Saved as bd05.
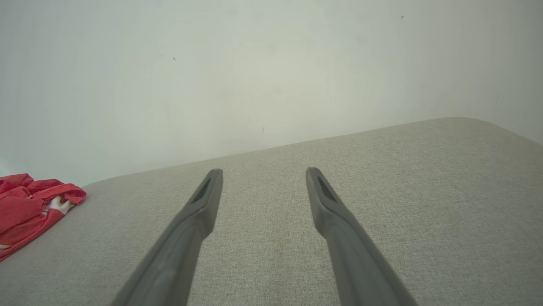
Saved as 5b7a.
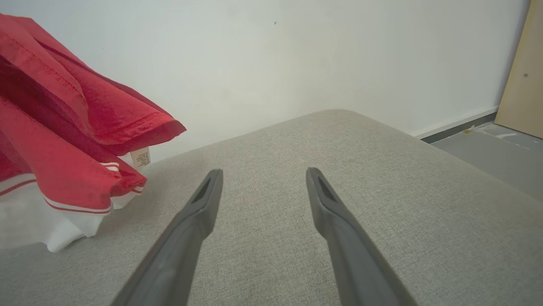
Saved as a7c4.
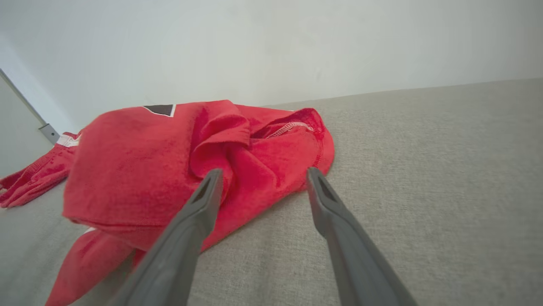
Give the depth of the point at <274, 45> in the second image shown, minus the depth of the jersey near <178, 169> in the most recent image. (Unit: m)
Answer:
0.382
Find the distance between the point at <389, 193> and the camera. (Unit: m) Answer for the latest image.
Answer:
0.171
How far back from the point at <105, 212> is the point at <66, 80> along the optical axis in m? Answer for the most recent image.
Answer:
0.642
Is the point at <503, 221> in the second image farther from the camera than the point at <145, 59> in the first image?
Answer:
No
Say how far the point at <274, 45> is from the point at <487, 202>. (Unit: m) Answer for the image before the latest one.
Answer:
0.533
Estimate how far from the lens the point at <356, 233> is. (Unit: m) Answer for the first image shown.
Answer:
0.072
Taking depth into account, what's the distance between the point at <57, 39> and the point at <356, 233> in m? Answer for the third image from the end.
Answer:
0.915
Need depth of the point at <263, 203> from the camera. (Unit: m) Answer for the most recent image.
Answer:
0.176
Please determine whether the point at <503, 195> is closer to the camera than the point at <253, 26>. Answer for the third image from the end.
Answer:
Yes
